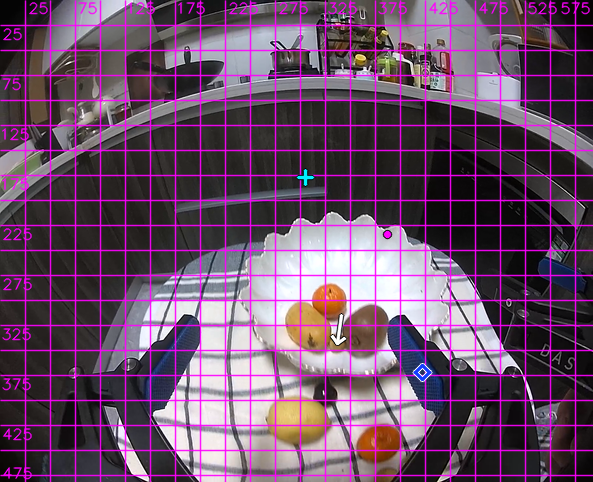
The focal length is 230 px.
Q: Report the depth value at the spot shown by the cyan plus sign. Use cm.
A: 76.6 cm
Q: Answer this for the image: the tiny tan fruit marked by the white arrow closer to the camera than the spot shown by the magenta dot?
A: yes
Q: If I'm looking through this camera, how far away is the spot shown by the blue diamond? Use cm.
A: 6.9 cm
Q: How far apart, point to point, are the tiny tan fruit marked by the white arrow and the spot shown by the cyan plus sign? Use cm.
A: 62.8 cm
